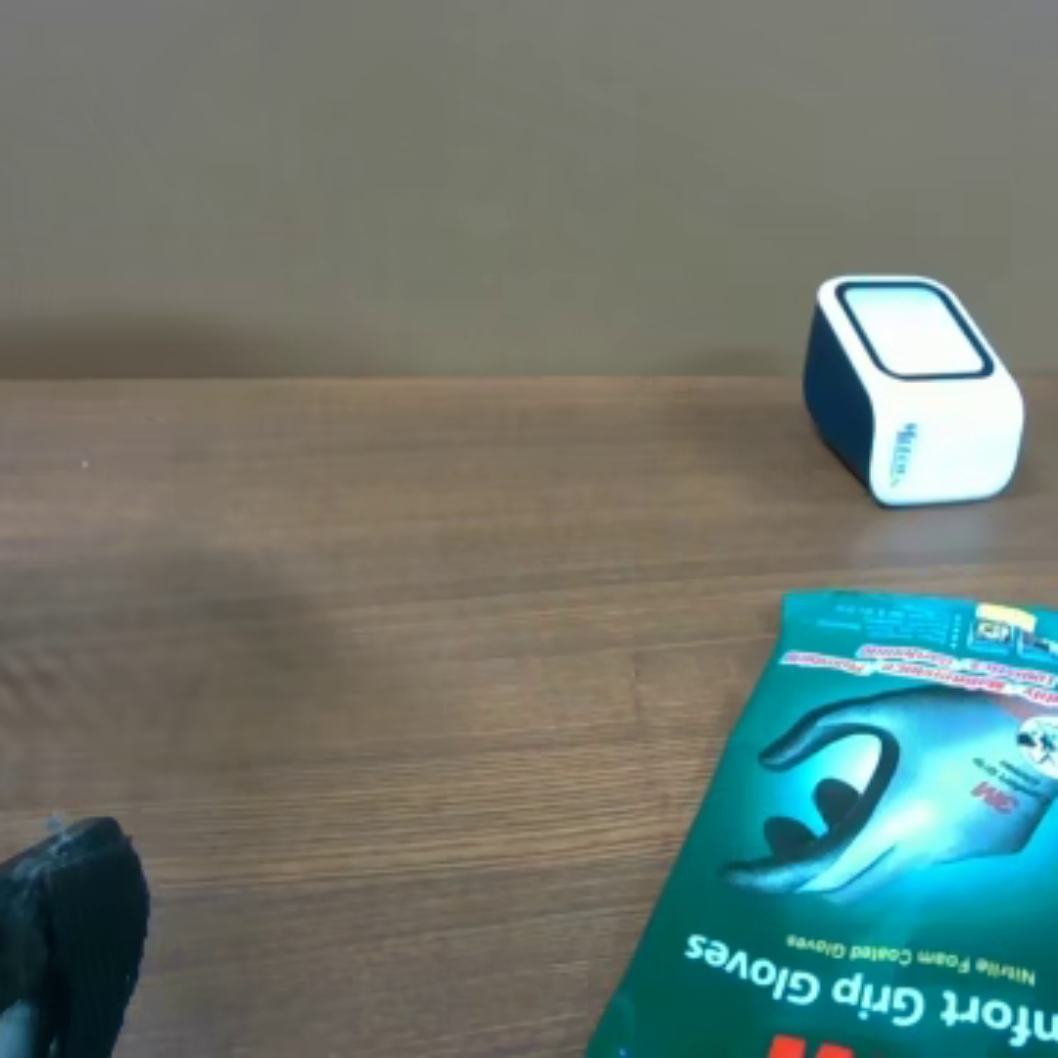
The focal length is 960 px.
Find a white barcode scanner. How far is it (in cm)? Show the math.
Pixel: (912, 395)
Opposite edges: (806, 390), (1018, 390)
Apparent size = 1018 − 806 = 212 px
True size ≈ 11.6 cm
Distance from the camera = focal length × true size ÷ apparent size = 960 × 11.6 ÷ 212 = 52.5 cm
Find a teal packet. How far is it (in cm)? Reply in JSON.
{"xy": [886, 915], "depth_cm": 26.6}
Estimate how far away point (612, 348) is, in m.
0.627
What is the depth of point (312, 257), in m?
0.564
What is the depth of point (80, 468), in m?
0.487
